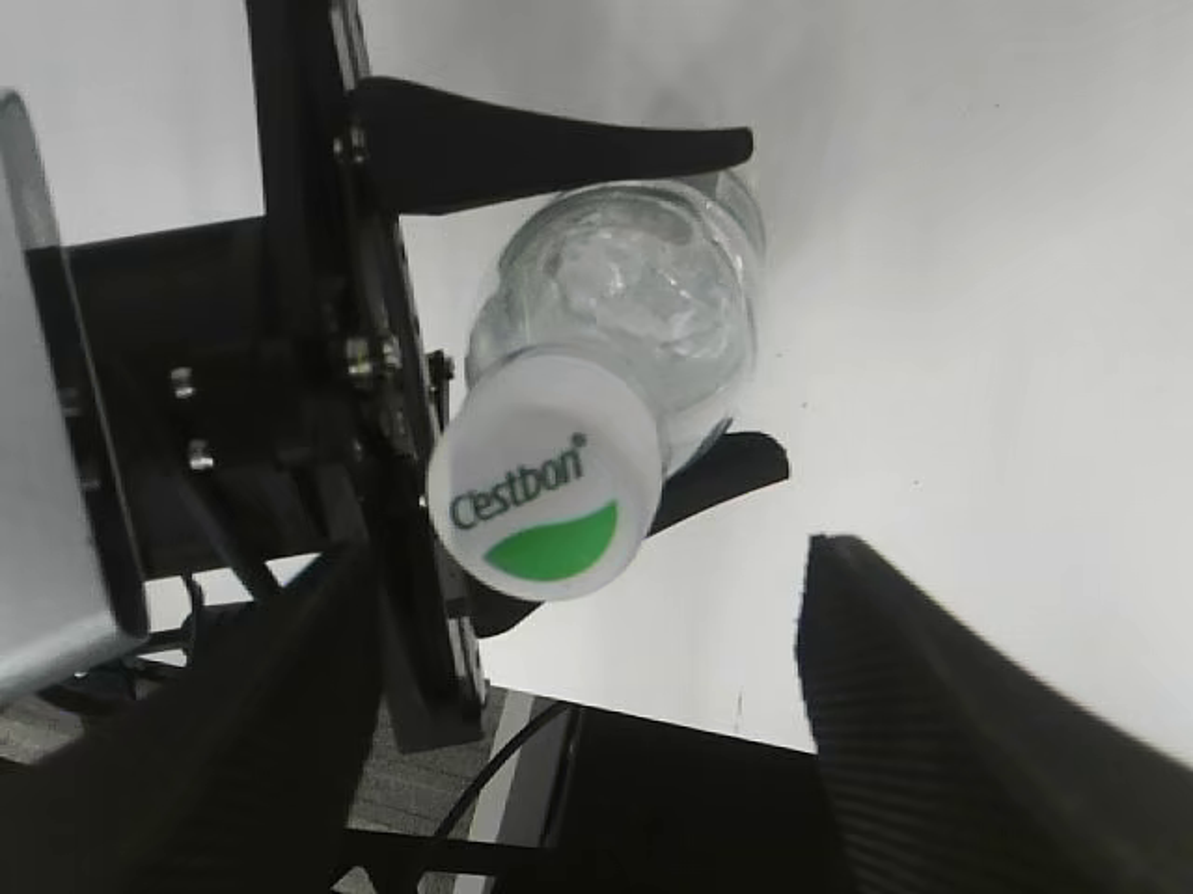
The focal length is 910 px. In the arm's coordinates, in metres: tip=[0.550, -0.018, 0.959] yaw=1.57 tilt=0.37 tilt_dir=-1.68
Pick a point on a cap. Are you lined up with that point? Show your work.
Cap: pixel (545, 500)
Spot straight below the gripper: (607, 581)
Gap right in the picture ≈ -0.008 m
Gap up in the picture ≈ 0.013 m
Picture right, in the arm's axes = (cos(yaw), sin(yaw)) = (cos(1.57), sin(1.57)) = (0.001, 1.000)
Picture up, in the arm's axes = (-sin(yaw), cos(yaw)) = (-1.000, 0.001)
Move = gap right * picture right + gap up * picture up = -0.008 * (0.001, 1.000) + 0.013 * (-1.000, 0.001) = (-0.013, -0.008) m
Goal = tip + move = (0.550, -0.018) + (-0.013, -0.008) = (0.537, -0.026) m
Length of the move = sqrt((-0.013)^2 + (-0.008)^2) = 0.015 m
Lined up (within 0.02 m)? 0.015 < 0.02, so yes
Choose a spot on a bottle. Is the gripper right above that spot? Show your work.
Bottle: pixel (634, 300)
Spot straight below the gripper: (607, 581)
Gap right in the picture ≈ -0.014 m (measured in the arm's xy plane; from this camera angle, the point appears right of the landing spot)
Gap up in the picture ≈ 0.025 m
Picture right, in the arm's axes = (cos(yaw), sin(yaw)) = (cos(1.57), sin(1.57)) = (0.001, 1.000)
Picture up, in the arm's axes = (-sin(yaw), cos(yaw)) = (-1.000, 0.001)
Move = gap right * picture right + gap up * picture up = -0.014 * (0.001, 1.000) + 0.025 * (-1.000, 0.001) = (-0.025, -0.014) m
Goal = tip + move = (0.550, -0.018) + (-0.025, -0.014) = (0.525, -0.032) m
Length of the move = sqrt((-0.025)^2 + (-0.014)^2) = 0.029 m
Lined up (within 0.02 m)? 0.029 >= 0.02, so no
